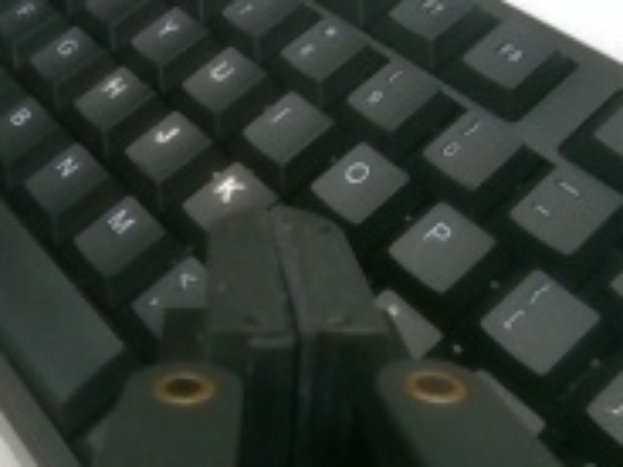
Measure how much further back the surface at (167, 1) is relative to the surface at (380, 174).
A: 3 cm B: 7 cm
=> A
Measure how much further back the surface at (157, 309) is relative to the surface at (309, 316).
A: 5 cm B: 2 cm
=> A
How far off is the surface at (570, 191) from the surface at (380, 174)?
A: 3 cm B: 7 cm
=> A
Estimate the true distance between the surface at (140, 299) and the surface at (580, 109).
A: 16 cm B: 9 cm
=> B
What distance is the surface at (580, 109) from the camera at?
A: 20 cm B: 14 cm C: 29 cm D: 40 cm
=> B
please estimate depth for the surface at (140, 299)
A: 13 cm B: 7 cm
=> A
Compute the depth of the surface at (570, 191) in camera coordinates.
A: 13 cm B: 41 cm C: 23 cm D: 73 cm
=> A
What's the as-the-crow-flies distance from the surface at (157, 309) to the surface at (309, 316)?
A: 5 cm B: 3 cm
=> A
